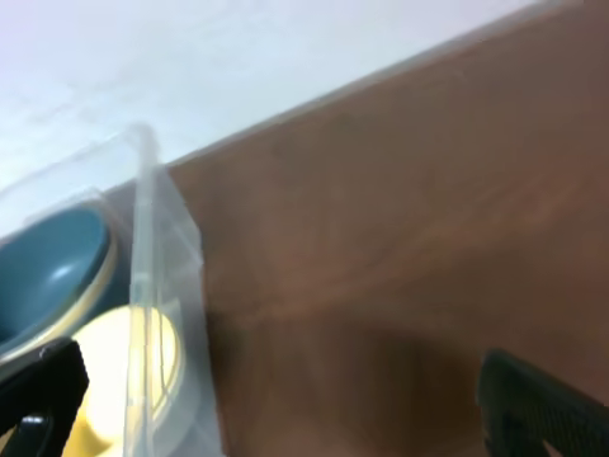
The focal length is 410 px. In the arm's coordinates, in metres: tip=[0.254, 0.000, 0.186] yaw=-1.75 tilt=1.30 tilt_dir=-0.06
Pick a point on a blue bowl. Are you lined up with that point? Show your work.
Blue bowl: at (24, 279)
Going straight down, the gripper lands: below the picture
Offset right in the picture: about -0.325 m
Offset up in the picture: about 0.226 m
Picture right, in the arm's axes = (cos(yaw), sin(yaw)) = (cos(-1.75), sin(-1.75)) = (-0.178, -0.984)
Picture up, in the arm's axes = (-sin(yaw), cos(yaw)) = (0.984, -0.178)
Move = offset right * picture right + offset up * picture up = -0.325 * (-0.178, -0.984) + 0.226 * (0.984, -0.178) = (0.280, 0.280) m
New position = tip + move = (0.254, 0.000) + (0.280, 0.280) = (0.534, 0.280) m
Distance to move = sqrt(0.280^2 + 0.280^2) = 0.396 m
Lined up (within 0.02 m)? 0.396 >= 0.02, so no
